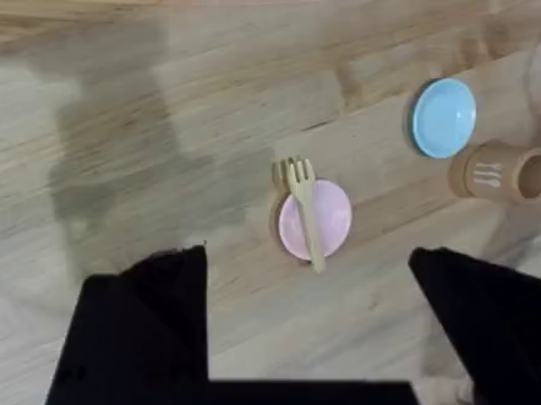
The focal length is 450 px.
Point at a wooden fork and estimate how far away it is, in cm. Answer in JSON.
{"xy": [306, 209], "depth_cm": 42.9}
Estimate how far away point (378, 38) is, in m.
0.424
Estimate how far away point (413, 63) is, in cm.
44.1
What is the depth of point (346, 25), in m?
0.411
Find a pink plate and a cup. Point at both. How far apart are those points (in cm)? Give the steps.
Pink plate: pixel (334, 219), depth ~ 44.4 cm
Cup: pixel (502, 174), depth ~ 45.0 cm
Gap across the image ~ 17.7 cm
Depth gap = 45.0 - 44.4 = 0.6 cm
Total distance = sqrt(gap across the image**2 + depth gap**2) = sqrt(17.7**2 + 0.6**2) = 17.7 cm
